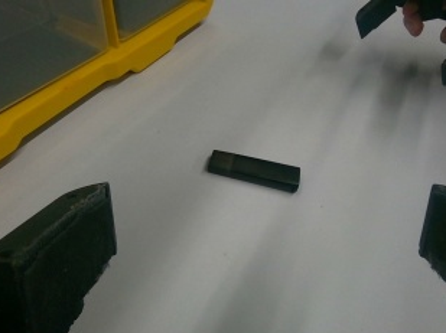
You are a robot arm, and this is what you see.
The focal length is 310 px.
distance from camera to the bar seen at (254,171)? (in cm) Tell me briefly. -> That's 20.6 cm.
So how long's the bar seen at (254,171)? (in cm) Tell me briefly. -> It's 6.2 cm long.
